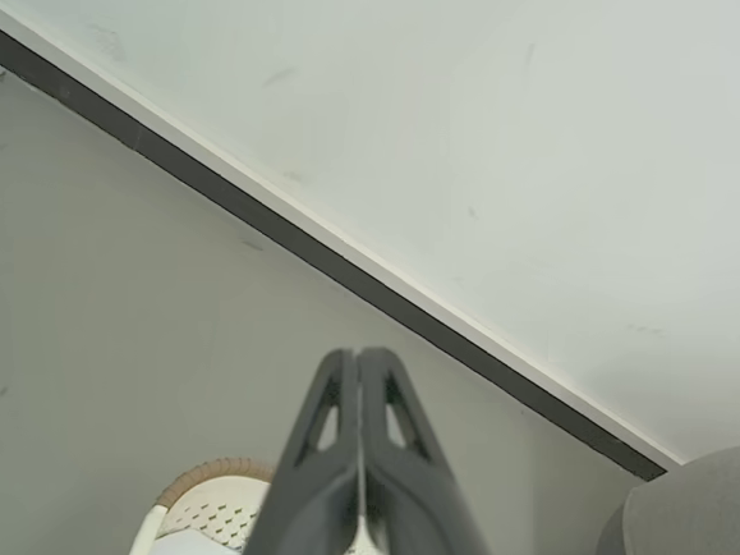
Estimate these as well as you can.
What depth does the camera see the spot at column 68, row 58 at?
approximately 72.1 centimeters
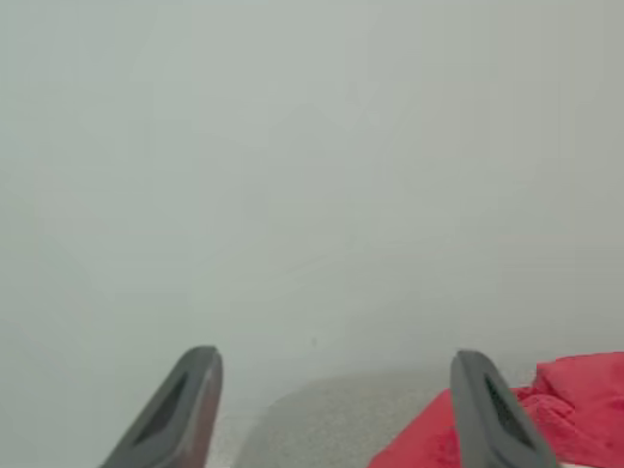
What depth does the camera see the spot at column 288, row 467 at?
approximately 36.0 centimeters
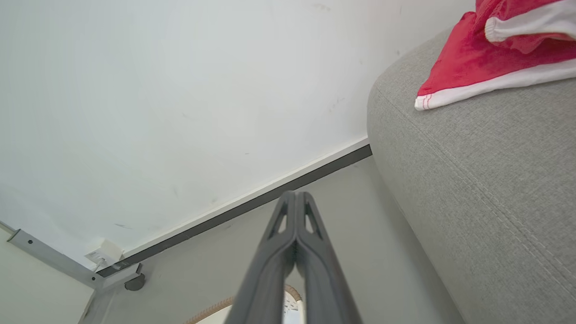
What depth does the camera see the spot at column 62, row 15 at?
approximately 56.6 centimeters
